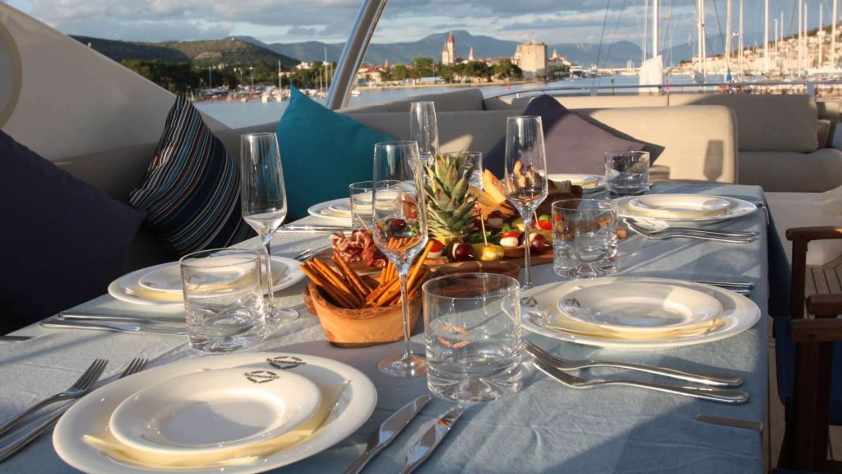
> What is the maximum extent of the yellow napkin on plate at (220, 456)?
20 cm
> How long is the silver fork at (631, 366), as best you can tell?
20 cm
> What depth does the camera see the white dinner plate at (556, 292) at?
132 cm
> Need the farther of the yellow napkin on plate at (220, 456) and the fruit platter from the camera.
The fruit platter
